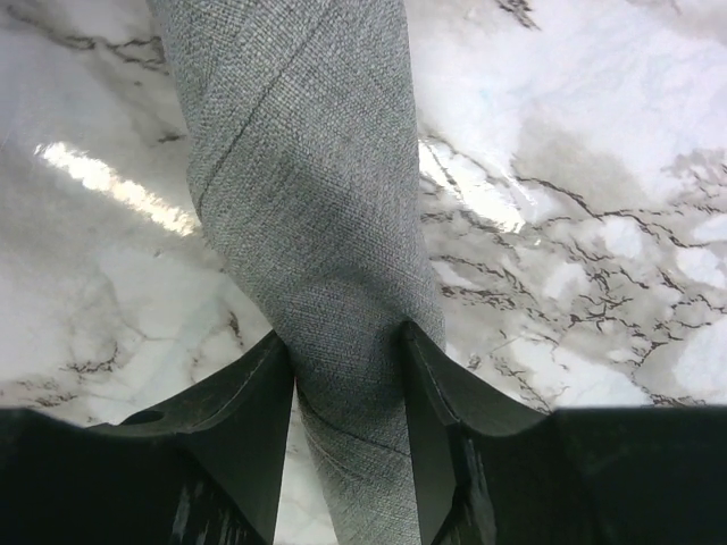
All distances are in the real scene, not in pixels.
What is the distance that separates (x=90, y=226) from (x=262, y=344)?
6.8 centimetres

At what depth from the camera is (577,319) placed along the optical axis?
0.570 feet

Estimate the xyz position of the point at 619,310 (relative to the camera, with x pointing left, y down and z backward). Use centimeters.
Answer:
(-10.0, 1.4, -17.5)

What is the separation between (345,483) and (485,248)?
9.3 cm

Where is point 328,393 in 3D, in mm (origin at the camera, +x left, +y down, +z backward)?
(11, 35, -133)

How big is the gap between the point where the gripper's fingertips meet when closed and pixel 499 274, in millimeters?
59

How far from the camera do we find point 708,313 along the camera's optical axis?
18.2 cm

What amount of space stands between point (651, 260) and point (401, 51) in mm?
126

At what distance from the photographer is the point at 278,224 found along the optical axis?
0.114 m

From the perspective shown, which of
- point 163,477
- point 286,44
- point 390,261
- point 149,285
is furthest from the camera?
point 149,285

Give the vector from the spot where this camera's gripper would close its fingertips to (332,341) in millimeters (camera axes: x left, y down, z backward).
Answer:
(4, -1, 21)

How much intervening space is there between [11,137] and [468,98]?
135mm

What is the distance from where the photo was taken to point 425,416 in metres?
0.091

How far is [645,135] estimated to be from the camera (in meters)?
0.152

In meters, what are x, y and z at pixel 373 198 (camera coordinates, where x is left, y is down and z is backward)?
(-0.002, -0.020, -0.115)

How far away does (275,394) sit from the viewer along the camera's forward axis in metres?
0.113

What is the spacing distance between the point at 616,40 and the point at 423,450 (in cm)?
13.7

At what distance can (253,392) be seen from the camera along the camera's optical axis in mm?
92

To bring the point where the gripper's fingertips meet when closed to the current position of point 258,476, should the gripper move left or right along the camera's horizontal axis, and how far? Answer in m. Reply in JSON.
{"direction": "left", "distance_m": 0.017}

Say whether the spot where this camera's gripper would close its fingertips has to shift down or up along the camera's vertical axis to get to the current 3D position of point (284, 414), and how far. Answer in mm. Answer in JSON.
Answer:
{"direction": "down", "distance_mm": 19}

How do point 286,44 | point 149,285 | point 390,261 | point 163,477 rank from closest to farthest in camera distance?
point 163,477, point 286,44, point 390,261, point 149,285

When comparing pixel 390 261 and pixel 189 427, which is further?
pixel 390 261

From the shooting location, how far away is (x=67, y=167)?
0.428ft

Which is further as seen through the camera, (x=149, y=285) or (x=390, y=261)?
(x=149, y=285)

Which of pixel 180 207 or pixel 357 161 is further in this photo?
pixel 180 207

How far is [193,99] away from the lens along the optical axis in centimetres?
10.7

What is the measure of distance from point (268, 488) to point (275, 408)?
0.061 feet
